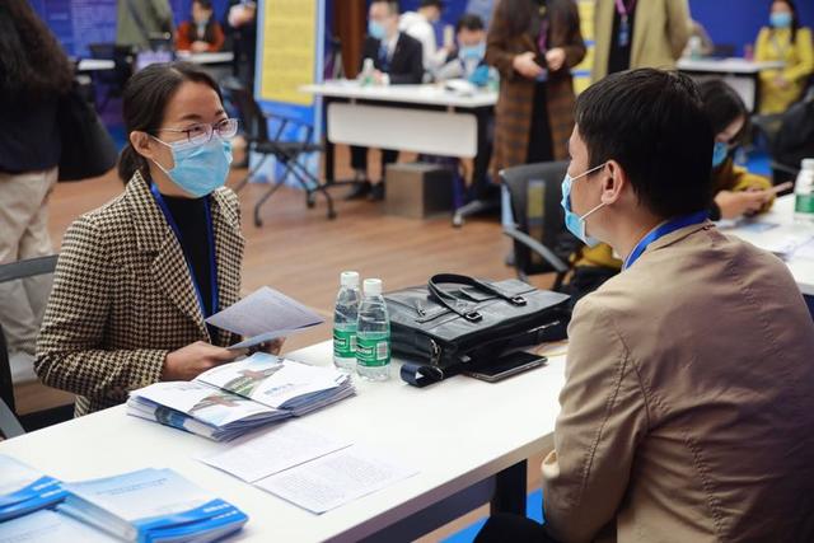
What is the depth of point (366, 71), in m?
7.996
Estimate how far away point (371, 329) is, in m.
2.256
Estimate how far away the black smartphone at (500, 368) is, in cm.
231.4
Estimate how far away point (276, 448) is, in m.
1.890
